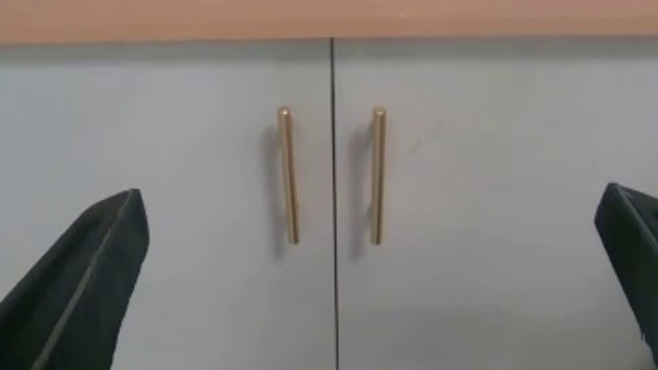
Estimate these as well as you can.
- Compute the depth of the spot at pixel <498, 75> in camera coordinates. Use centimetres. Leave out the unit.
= 51.8
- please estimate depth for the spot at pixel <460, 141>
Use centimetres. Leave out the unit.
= 56.0
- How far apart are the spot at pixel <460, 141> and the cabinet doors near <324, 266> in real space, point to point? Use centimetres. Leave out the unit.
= 20.5
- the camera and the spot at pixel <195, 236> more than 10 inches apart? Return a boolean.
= true
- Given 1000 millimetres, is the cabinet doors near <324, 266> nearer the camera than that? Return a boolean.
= true
